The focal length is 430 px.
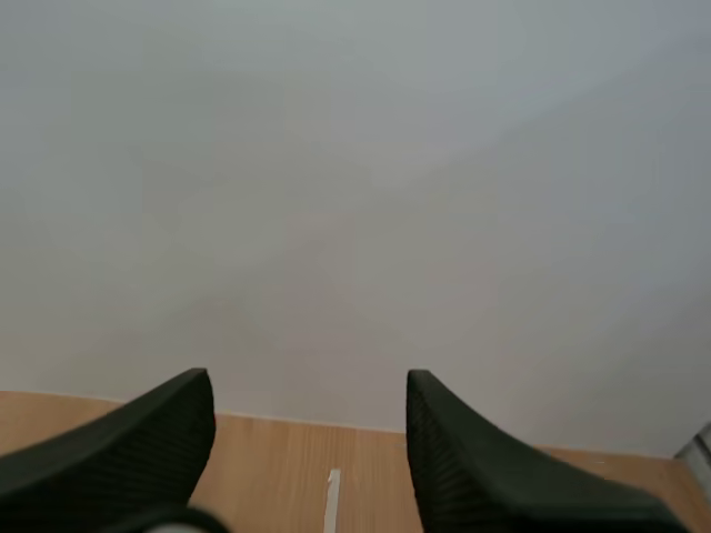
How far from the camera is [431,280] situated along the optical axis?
382 mm

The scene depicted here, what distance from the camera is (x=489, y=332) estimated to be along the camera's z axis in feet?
1.37

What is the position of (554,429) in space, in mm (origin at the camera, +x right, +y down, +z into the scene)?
(236, 190, 513)

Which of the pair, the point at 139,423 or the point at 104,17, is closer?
the point at 139,423

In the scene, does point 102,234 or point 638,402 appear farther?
point 638,402

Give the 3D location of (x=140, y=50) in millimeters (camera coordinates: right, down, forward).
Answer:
(-144, -146, 281)

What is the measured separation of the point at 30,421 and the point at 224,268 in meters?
0.35

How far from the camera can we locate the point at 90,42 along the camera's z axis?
0.28 m

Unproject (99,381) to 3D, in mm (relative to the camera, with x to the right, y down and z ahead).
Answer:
(-314, 134, 517)

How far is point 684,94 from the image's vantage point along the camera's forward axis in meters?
0.27

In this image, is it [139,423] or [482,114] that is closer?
[139,423]

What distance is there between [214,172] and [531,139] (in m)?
0.23

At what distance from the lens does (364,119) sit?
0.980 ft

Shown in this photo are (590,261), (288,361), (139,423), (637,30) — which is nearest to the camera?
(139,423)

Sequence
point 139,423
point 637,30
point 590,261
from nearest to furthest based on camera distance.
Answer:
1. point 139,423
2. point 637,30
3. point 590,261

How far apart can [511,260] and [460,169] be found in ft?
0.32

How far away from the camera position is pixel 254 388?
0.50m

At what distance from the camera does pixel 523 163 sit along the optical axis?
309 mm

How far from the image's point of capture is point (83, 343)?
0.47 metres

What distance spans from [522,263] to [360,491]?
305 millimetres

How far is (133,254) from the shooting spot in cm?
38.9

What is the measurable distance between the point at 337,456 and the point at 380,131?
1.241 ft

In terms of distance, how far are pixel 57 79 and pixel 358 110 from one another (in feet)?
0.69
